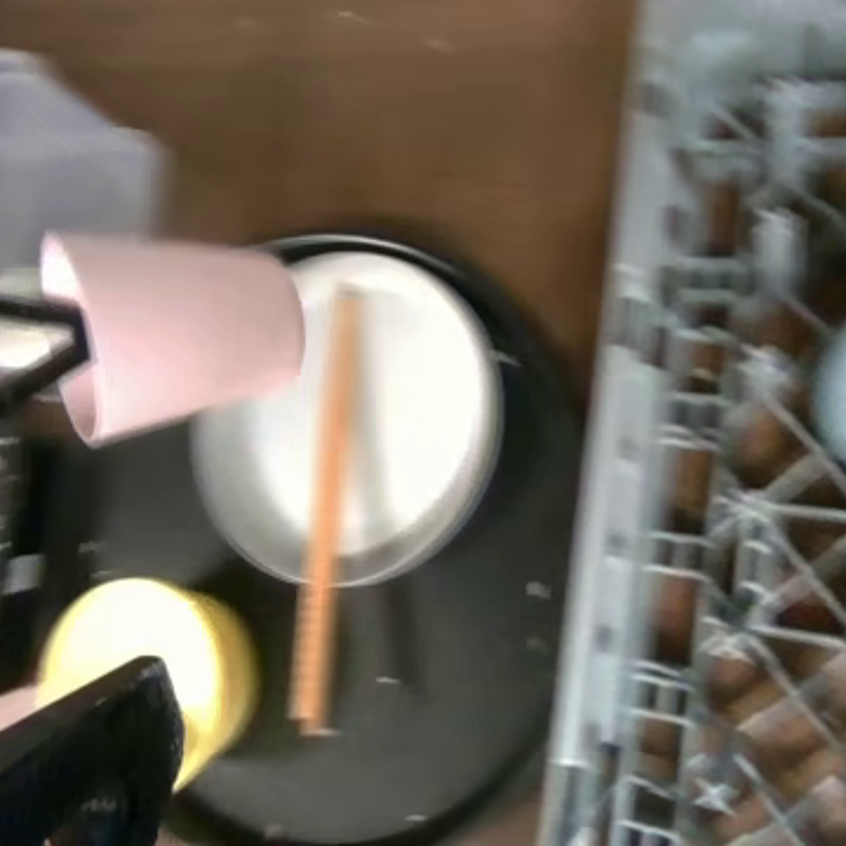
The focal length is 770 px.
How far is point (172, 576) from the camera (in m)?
0.477
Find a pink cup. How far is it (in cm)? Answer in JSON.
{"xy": [189, 306], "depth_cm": 34.0}
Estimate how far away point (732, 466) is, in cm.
37.1
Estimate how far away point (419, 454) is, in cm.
43.2
